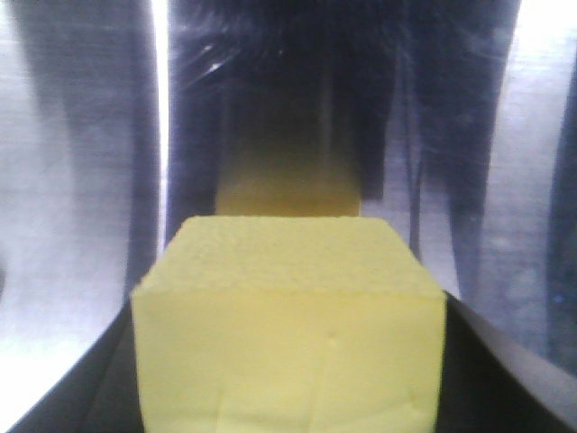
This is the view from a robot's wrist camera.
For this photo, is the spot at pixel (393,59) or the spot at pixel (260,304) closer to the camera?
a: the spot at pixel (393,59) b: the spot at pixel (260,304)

b

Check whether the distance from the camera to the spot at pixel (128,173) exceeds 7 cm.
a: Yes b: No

a

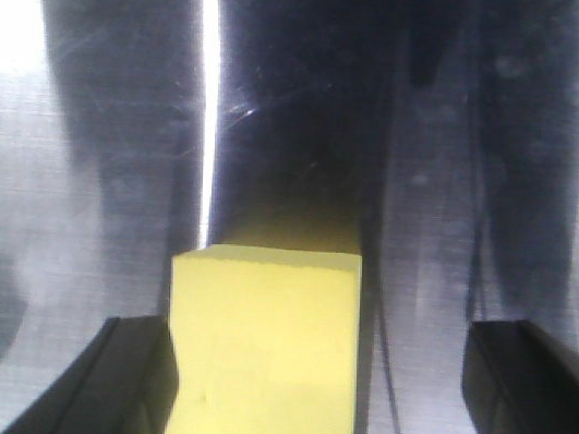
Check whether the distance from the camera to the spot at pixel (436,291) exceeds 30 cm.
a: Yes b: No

b

